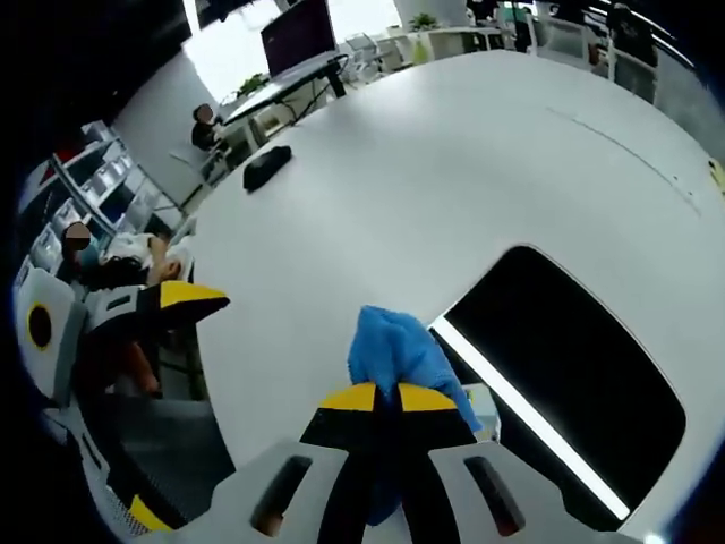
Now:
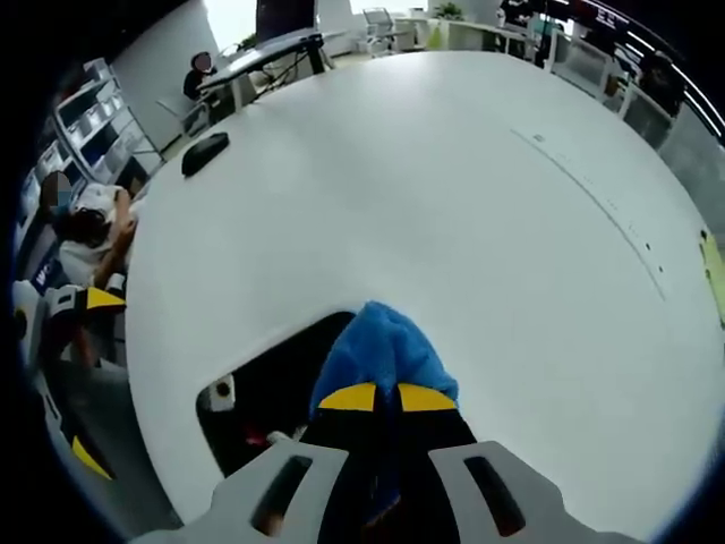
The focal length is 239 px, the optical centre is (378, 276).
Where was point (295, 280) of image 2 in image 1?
[455, 236]
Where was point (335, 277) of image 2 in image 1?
[493, 225]
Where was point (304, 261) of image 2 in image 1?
[456, 219]
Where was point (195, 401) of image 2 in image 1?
hidden
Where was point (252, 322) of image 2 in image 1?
[421, 284]
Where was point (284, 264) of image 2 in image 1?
[436, 226]
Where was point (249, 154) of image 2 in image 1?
[328, 157]
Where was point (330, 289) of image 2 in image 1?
[493, 235]
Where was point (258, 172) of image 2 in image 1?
[352, 166]
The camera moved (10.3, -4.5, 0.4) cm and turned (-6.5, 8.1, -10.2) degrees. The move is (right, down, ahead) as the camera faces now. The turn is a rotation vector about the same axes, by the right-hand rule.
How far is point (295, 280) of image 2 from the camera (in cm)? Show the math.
In image 1: (455, 236)
Lens distortion: small
Without the rotation = (455, 236) rotated by (6.5, -8.1, 10.2) degrees = (429, 221)
Shift in x = 429 − 295 = 134 px
Pixels from centre = 429 − 378 = 51 px
Depth = (focal length × move right − pixels from centre × move ahead) ÷ shift = (239 × 10.3 − 51 × 0.4) ÷ 134 = (2461.7 − 20.4) ÷ 134 = 2441.3 ÷ 134 = 18.2 cm
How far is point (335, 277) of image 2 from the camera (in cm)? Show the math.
In image 1: (493, 225)
Lens distortion: too large to triangulate
Depth by eye ≈ 17.0 cm
